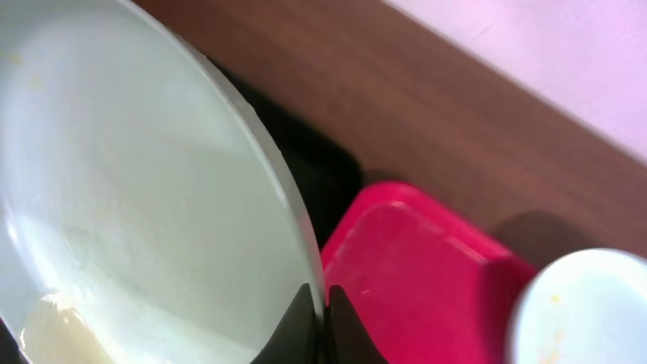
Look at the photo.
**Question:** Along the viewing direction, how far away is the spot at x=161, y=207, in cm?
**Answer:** 11.1 centimetres

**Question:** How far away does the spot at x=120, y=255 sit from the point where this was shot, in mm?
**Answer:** 123 millimetres

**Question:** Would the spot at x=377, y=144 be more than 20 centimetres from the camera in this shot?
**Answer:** yes

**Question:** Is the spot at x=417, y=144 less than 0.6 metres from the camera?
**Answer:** yes

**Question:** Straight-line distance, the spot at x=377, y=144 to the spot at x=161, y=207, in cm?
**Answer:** 24.1 centimetres

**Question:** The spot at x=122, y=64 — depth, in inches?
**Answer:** 3.9 inches

